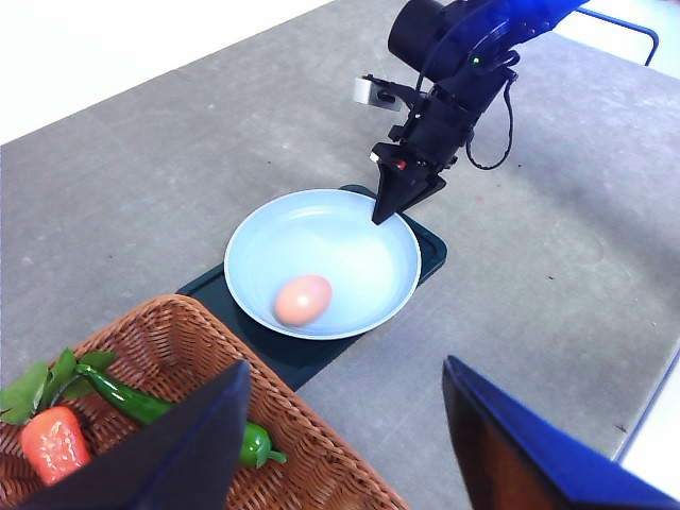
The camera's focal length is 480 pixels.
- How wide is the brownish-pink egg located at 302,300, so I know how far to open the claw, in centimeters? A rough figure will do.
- 6 cm
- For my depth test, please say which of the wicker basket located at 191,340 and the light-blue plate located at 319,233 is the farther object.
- The light-blue plate
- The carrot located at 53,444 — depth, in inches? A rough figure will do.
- 13 in
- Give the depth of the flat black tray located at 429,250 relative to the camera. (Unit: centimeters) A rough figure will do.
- 55 cm
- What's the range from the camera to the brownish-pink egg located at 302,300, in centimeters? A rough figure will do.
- 46 cm
